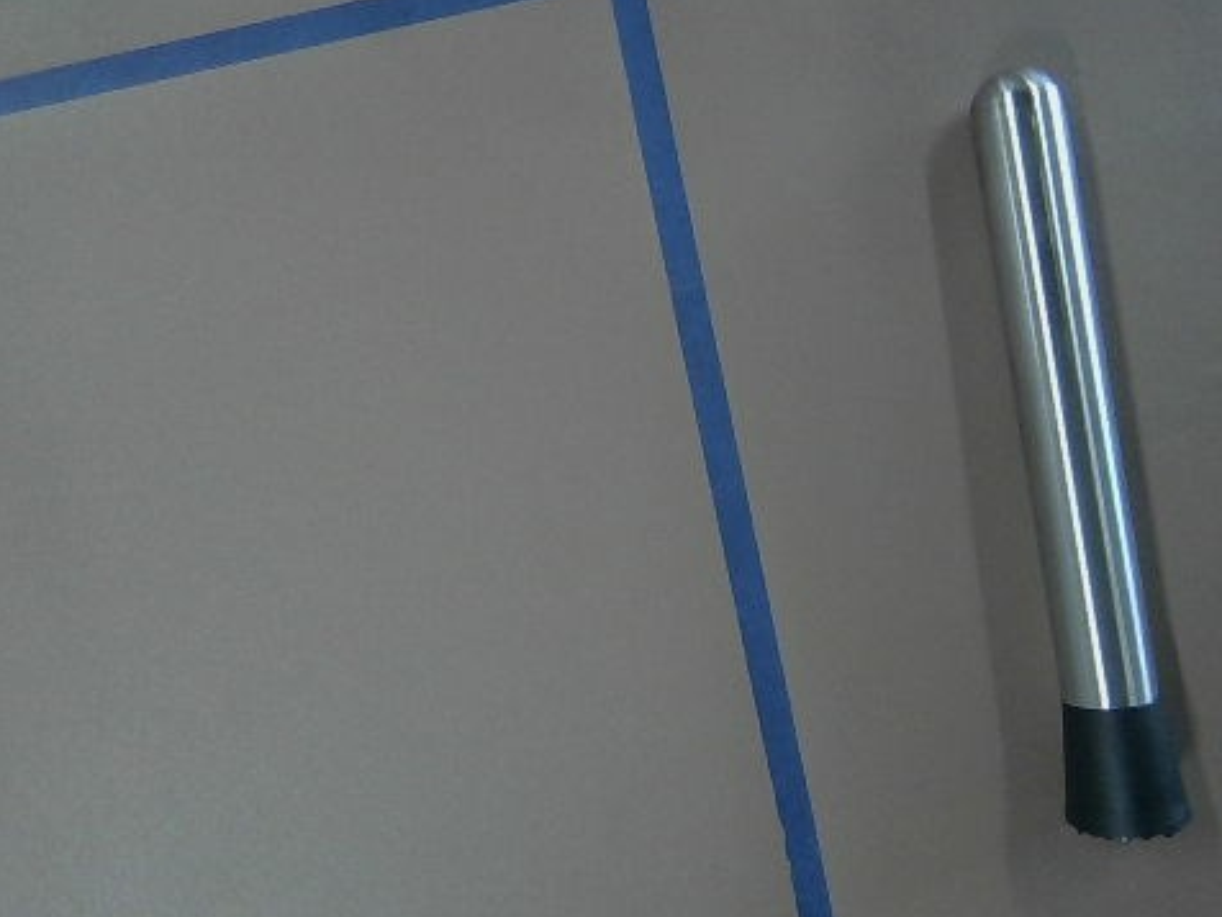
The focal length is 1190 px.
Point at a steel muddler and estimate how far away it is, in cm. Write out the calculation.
Pixel: (1079, 450)
Endpoints: (1029, 70), (1133, 839)
Span in pixels = sqrt((1133 - 1029)**2 + (839 - 70)**2) = 776 px
Actual span ~ 21.1 cm
Depth = focal length * actual span / span in pixels = 1190 * 21.1 / 776 = 32.4 cm
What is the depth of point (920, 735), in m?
0.346
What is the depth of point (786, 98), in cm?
33.7
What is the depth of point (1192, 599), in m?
0.342
